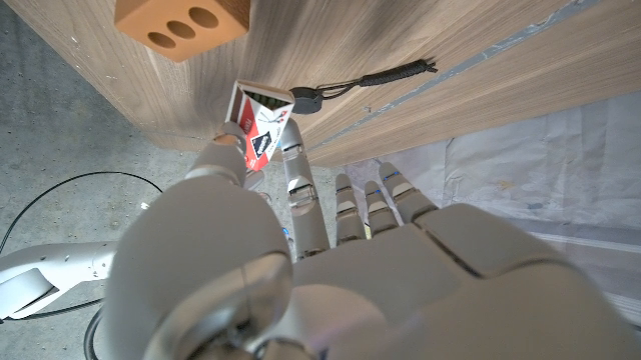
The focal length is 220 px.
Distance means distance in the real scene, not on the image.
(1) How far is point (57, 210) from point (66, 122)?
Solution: 0.259 m
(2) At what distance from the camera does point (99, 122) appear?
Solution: 0.751 m
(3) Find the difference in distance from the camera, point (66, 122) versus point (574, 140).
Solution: 0.348 m
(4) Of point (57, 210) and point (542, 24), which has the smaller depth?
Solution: point (542, 24)
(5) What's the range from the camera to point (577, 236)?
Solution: 0.352 m
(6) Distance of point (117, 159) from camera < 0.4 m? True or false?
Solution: false
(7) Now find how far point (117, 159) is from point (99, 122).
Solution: 0.123 m
